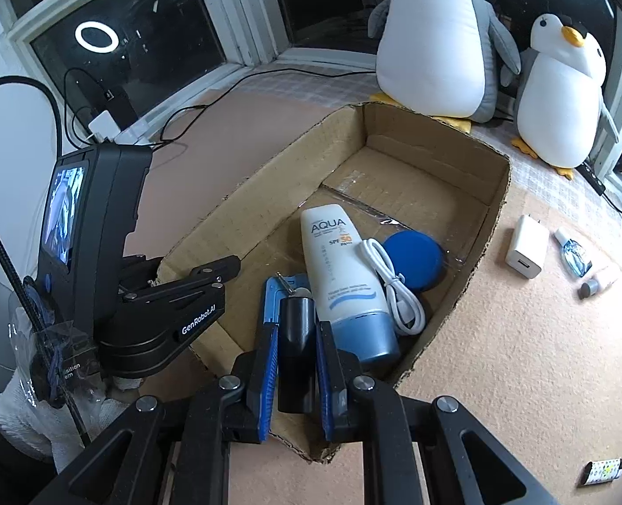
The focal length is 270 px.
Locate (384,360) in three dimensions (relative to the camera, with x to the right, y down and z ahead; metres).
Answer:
(0.044, 0.064, 0.150)

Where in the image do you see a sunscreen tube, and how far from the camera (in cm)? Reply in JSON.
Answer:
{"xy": [335, 271], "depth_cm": 18.4}

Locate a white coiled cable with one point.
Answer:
(397, 293)

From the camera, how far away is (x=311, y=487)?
13.8 centimetres

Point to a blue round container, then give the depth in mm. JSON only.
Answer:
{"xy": [415, 258], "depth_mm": 197}

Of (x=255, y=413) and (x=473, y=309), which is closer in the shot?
(x=255, y=413)

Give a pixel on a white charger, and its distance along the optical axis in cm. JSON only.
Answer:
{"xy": [525, 247], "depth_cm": 18.0}

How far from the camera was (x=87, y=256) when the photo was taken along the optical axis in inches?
3.14

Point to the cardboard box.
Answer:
[490,200]

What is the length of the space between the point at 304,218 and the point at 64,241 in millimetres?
183

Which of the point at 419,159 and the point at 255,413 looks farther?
the point at 419,159

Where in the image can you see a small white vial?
[600, 282]

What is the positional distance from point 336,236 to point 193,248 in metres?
0.109

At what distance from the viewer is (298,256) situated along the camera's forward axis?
229 millimetres

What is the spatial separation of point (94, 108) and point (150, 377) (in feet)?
1.468

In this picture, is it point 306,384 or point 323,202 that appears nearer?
point 306,384

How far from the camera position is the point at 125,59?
0.332 m

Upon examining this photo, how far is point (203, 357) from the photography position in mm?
142

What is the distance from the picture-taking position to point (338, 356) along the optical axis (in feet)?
0.305

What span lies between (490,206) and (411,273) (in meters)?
0.115

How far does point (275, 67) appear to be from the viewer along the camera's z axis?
19.53 inches

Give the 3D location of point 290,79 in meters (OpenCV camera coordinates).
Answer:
(-0.036, -0.335, 0.450)

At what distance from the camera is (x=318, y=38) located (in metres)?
0.459
